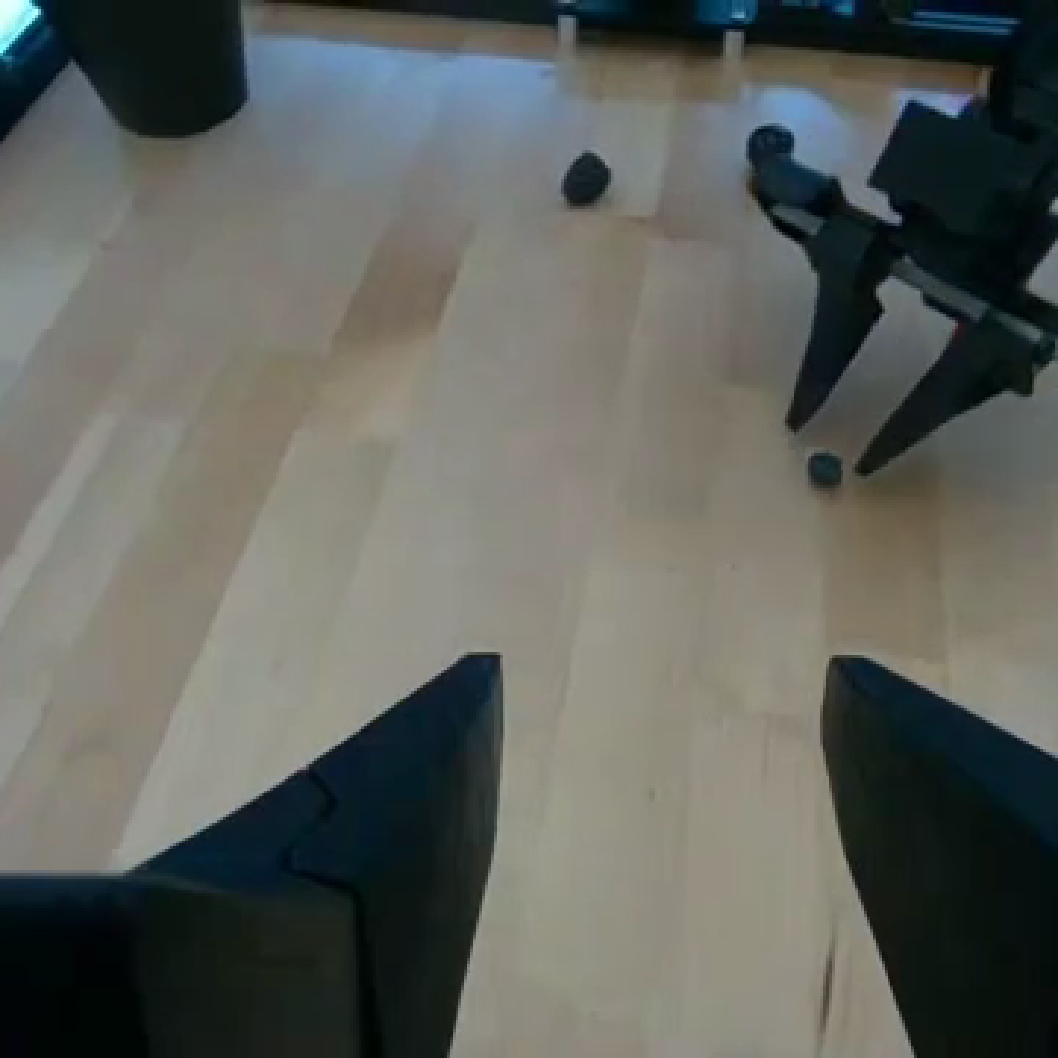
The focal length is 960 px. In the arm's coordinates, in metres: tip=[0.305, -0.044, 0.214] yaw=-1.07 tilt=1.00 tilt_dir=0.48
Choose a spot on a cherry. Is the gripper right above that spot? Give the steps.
Cherry: pixel (827, 465)
Going straight down, the gripper lands at: (596, 1051)
Error right in the image ≈ 0.100 m
Error up in the image ≈ 0.221 m
Image right, in the arm's axes = (cos(yaw), sin(yaw)) = (cos(-1.07), sin(-1.07)) = (0.480, -0.877)
Image up, in the arm's axes = (-sin(yaw), cos(yaw)) = (0.877, 0.480)
Move = error right · image right + error up · image up = 0.100 · (0.480, -0.877) + 0.221 · (0.877, 0.480) = (0.242, 0.018) m
Goal = tip + move = (0.305, -0.044) + (0.242, 0.018) = (0.547, -0.026) m
Length of the move = √(0.242² + 0.018²) = 0.243 m
Lined up (within 0.02 m)? 0.243 ≥ 0.02, so no
